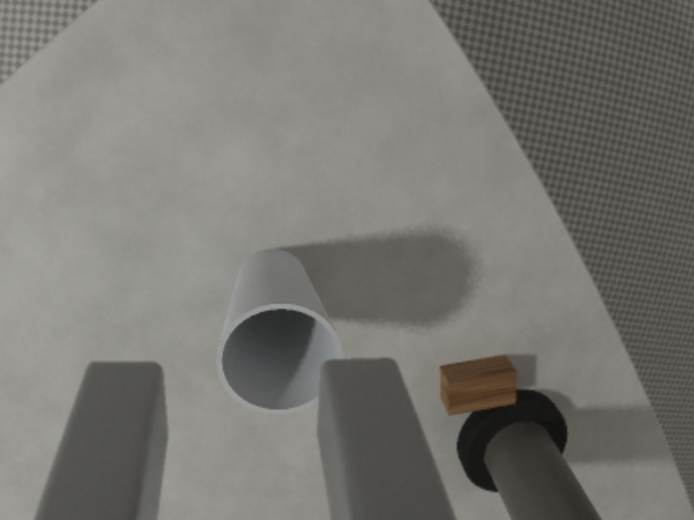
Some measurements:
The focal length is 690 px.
- the block @ <478, 384> observed depth: 19 inches
- camera range to the cup @ <275, 340>: 17 inches
- range to the spot at <483, 8>: 42 inches
